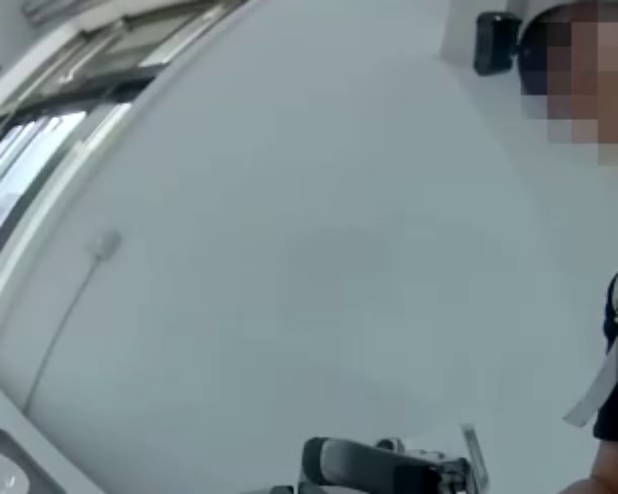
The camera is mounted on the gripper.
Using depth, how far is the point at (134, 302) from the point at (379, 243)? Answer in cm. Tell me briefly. About 63.0 cm apart.
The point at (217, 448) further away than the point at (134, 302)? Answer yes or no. no
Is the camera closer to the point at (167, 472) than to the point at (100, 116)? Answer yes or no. yes
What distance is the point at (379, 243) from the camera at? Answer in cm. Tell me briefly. 73.2 cm.
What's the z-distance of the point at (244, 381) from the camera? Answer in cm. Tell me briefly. Its depth is about 57.3 cm.
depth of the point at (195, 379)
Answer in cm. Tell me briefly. The depth is 58.2 cm.
